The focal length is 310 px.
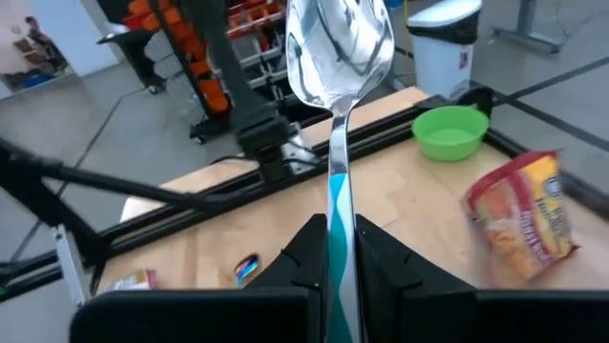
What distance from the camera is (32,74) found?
4.312 meters

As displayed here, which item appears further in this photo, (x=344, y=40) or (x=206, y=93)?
(x=206, y=93)

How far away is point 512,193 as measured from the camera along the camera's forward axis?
0.315 meters

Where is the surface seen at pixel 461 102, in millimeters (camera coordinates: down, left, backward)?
(-135, -300, -585)

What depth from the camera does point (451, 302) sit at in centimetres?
4.1

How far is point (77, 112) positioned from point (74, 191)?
6.433 feet

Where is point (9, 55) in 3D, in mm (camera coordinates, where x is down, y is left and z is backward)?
(-1584, 4018, -4109)

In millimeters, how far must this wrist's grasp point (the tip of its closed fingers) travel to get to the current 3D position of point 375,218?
384

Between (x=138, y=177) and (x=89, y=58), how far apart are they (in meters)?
3.178

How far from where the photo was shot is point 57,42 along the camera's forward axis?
4.188 meters

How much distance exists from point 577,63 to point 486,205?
259.4 centimetres

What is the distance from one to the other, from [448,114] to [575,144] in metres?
1.509

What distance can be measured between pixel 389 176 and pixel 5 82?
5.852 m

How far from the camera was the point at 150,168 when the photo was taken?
2499 millimetres

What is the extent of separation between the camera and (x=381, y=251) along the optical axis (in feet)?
0.245

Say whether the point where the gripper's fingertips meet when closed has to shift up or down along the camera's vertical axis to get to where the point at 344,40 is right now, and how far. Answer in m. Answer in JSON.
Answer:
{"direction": "up", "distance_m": 0.084}

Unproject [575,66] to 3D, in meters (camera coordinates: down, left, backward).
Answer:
(-0.732, -1.849, -2.079)

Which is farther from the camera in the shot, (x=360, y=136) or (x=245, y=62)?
(x=245, y=62)

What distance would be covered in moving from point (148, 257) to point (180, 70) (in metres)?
2.119

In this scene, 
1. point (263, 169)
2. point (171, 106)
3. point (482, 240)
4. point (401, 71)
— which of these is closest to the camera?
point (482, 240)

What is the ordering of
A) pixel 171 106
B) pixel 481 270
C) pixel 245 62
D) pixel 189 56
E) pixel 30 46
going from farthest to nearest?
pixel 30 46 → pixel 171 106 → pixel 189 56 → pixel 245 62 → pixel 481 270

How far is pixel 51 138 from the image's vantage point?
3.484 metres

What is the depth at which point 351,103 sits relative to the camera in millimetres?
140

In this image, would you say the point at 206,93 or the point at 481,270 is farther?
the point at 206,93

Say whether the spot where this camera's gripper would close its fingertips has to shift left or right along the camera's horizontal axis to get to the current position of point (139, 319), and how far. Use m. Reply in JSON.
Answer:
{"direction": "left", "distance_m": 0.030}

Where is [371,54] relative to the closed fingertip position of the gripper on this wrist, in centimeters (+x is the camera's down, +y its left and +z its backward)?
(-7.6, -2.1, -3.9)

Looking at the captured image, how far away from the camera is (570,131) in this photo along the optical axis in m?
1.642
